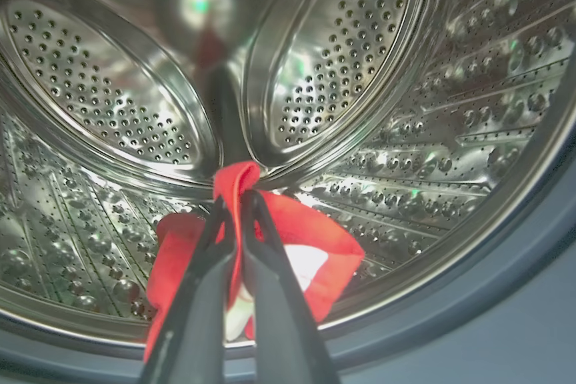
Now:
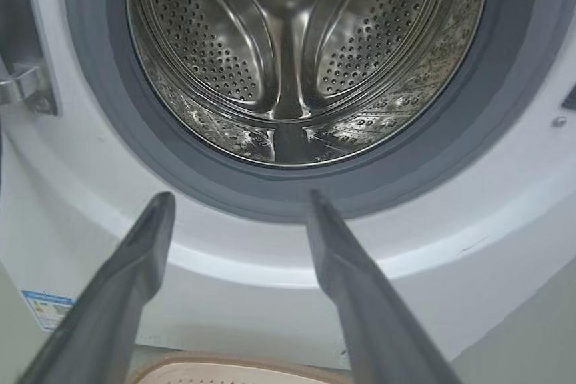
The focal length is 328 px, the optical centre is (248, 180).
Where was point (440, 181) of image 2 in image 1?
out of view
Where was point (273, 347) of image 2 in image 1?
out of view
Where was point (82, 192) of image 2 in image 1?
out of view
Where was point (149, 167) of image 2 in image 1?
out of view
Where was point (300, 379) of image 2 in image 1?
out of view
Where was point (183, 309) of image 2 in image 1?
out of view
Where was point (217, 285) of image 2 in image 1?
out of view
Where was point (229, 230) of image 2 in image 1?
out of view
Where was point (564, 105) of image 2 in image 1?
out of view
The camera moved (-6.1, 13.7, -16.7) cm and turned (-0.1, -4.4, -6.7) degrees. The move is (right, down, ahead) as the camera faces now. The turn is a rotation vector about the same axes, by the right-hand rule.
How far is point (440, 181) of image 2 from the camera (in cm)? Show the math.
In image 1: out of view, so can't triangulate
Depth ≈ 28.5 cm
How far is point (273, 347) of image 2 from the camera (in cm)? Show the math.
In image 1: out of view, so can't triangulate
Depth ≈ 45.9 cm
